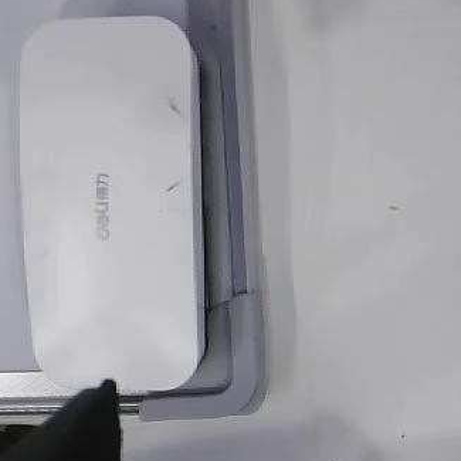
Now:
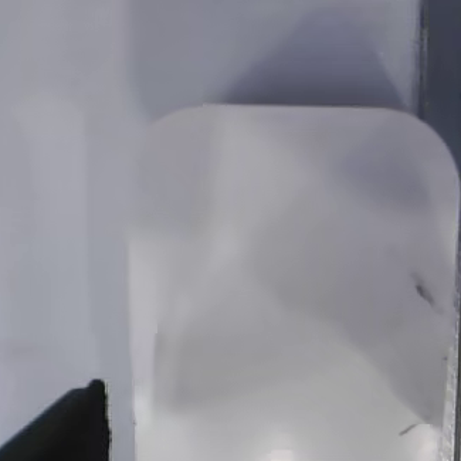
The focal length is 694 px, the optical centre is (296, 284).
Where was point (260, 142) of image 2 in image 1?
[89, 35]
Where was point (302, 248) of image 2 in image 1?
[110, 88]
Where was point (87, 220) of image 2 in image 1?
[9, 114]
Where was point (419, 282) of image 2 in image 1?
[171, 103]
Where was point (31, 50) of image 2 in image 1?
out of view
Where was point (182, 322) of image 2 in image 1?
[46, 133]
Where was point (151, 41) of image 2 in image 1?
[47, 10]
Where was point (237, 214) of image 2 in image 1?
[76, 72]
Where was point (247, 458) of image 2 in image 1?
[83, 214]
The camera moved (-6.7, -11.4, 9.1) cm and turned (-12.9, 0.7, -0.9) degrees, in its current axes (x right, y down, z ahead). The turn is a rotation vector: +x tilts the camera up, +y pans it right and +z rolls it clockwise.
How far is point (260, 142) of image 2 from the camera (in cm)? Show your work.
Same point in image 1: (89, 35)
Lens distortion: small
Corrected for the turn = (89, 35) rotated by (12.9, -0.7, 0.9) degrees = (60, -166)
Disparity in y = -166 - 142 = -308 px
Pixels from centre = -166 - 284 = -450 px
Depth = (focal length * move down - pixels from centre * move ahead) / disparity = (694 * (-11.4) - (-450) * 9.1) / (-308) = (-7911.6 - (-4095)) / (-308) = -3816.6 / (-308) = 12.4 cm
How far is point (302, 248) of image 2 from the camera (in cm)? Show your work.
Same point in image 1: (110, 88)
Lens distortion: small
Corrected for the turn = (110, 88) rotated by (12.9, -0.7, 0.9) degrees = (87, -100)
Disparity in y = -100 - 248 = -348 px
Pixels from centre = -100 - 284 = -384 px
Depth = (focal length * move down - pixels from centre * move ahead) / disparity = (694 * (-11.4) - (-384) * 9.1) / (-348) = (-7911.6 - (-3494.4)) / (-348) = -4417.2 / (-348) = 12.7 cm
